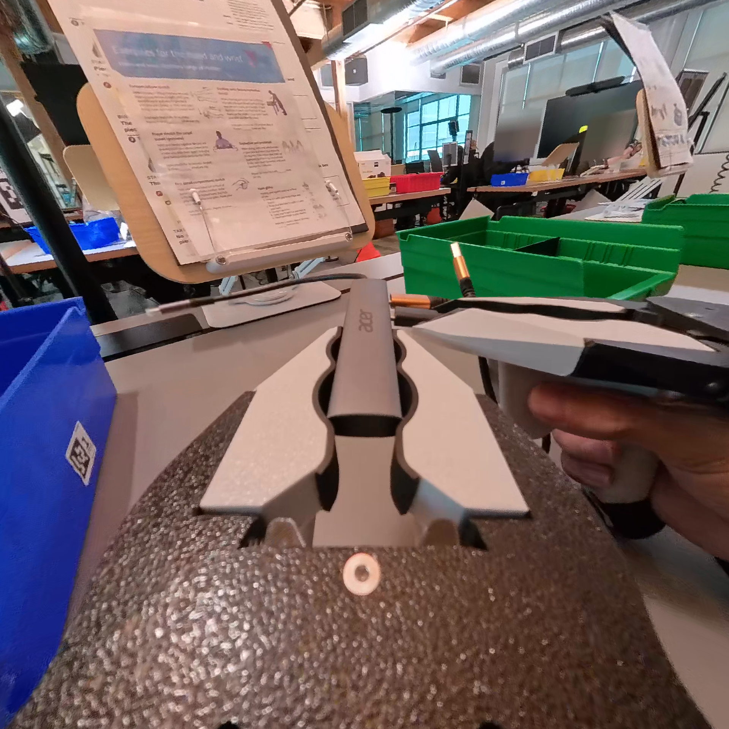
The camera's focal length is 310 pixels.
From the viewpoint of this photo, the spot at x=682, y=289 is 1.5 feet away.
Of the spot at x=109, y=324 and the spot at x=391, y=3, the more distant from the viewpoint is the spot at x=391, y=3.
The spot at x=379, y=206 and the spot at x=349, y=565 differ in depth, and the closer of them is the spot at x=349, y=565.
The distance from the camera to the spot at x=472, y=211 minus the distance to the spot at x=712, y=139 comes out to -2.8 feet.
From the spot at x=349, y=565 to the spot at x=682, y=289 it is 2.1 feet.
